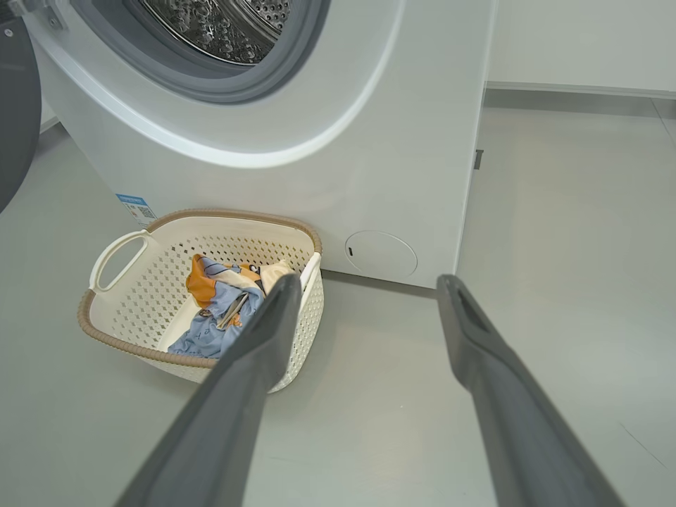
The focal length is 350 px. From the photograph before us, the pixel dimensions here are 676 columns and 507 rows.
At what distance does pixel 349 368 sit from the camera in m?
0.479

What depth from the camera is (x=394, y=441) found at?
40.3cm

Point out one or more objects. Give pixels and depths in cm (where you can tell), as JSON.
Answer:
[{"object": "clothes", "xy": [215, 309], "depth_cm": 45.3}, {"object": "basket", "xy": [116, 337]}, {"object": "steel drum", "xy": [221, 29]}]

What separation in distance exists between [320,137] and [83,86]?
321 mm

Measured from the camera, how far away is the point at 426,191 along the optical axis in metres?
0.395

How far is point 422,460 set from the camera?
384 millimetres

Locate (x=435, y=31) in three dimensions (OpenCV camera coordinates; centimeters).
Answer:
(8.0, -18.2, 28.7)

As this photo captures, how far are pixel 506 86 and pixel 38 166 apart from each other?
1.334 metres

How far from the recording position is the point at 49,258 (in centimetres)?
74.7

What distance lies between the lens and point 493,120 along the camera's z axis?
896mm

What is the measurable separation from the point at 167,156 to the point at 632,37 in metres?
0.963

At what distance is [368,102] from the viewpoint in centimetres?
34.7

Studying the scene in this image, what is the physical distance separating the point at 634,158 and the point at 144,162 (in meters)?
0.953

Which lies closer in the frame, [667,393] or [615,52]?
[667,393]

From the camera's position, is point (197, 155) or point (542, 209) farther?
point (542, 209)

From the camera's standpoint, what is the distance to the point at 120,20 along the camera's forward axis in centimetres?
40.3

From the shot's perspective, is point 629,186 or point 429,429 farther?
point 629,186

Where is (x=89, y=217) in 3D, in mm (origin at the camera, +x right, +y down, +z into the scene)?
(-580, -83, 829)
